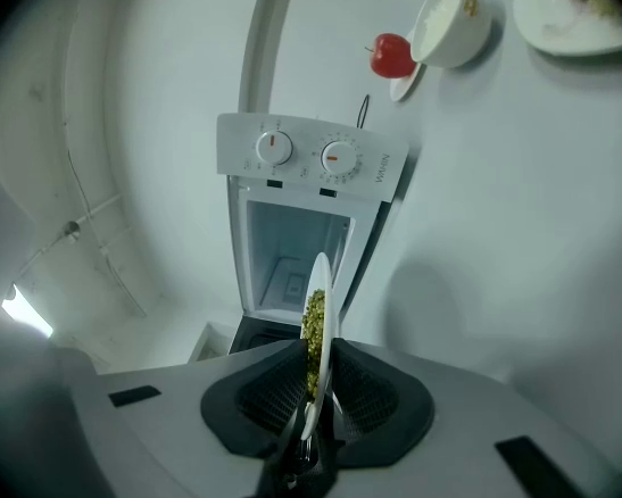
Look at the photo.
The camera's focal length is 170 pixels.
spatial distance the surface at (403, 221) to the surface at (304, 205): 14 cm.
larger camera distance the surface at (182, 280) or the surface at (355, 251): The surface at (182, 280).
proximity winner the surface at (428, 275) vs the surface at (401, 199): The surface at (428, 275).
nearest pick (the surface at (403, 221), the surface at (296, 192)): The surface at (403, 221).
